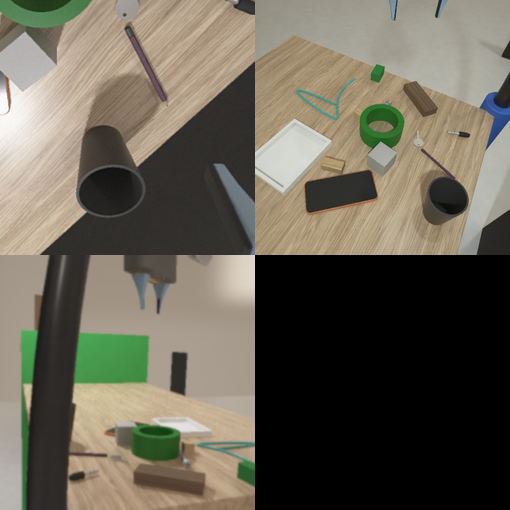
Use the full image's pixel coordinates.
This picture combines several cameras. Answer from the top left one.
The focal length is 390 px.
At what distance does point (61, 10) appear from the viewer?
340mm

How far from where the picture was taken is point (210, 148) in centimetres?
83.9

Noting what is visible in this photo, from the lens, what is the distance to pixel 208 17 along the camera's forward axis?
418 millimetres

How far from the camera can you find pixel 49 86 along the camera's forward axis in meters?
0.43

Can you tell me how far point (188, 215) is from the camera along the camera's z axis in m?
0.79

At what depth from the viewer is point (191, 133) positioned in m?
0.91

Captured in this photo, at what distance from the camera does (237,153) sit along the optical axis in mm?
777
